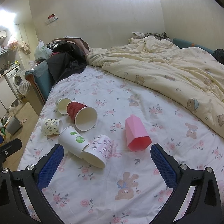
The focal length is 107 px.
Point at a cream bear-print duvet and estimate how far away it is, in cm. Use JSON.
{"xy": [180, 72], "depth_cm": 43.6}
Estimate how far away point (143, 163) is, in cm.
24.4
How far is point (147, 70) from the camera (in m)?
0.471
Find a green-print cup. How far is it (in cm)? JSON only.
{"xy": [62, 104], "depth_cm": 42.1}
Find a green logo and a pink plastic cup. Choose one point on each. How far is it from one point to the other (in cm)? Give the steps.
Green logo: at (80, 139), depth ≈ 27.2 cm
Pink plastic cup: at (137, 134), depth ≈ 24.9 cm
Gap in the image plane ≈ 14.7 cm
Depth gap = 27.2 - 24.9 = 2.3 cm
Straight-line distance = sqrt(gap in the image plane^2 + depth gap^2) = sqrt(14.7^2 + 2.3^2) = 14.9 cm
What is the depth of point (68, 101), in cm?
43.3
